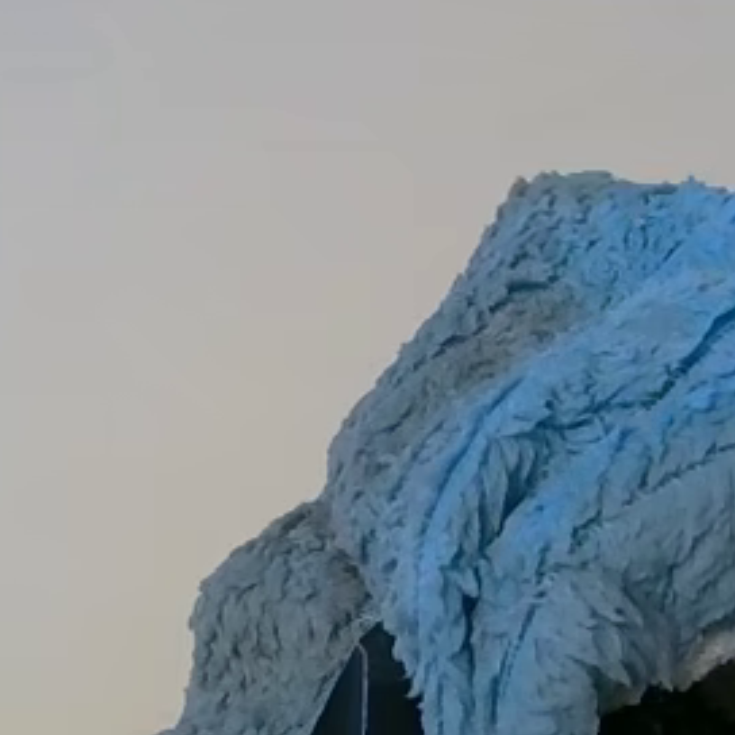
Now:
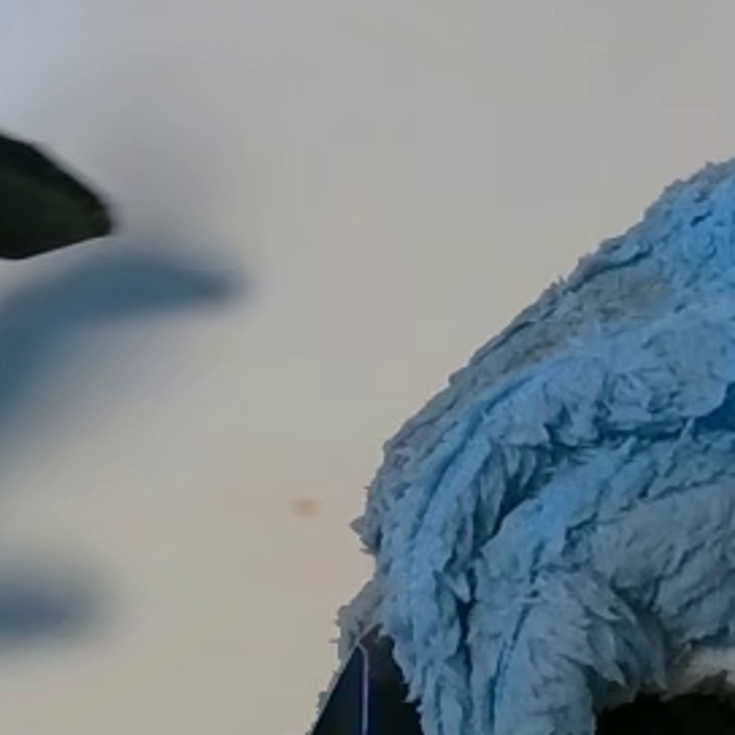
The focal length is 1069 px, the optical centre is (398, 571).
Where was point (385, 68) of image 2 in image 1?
out of view
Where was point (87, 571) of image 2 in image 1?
out of view
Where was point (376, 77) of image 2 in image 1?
out of view
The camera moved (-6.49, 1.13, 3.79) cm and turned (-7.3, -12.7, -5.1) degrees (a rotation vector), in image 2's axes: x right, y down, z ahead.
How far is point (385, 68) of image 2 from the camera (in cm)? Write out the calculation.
Same point in image 1: out of view, so can't triangulate
Depth: about 24.7 cm
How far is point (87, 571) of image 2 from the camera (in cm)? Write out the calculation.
Same point in image 1: out of view, so can't triangulate
Depth: about 21.5 cm
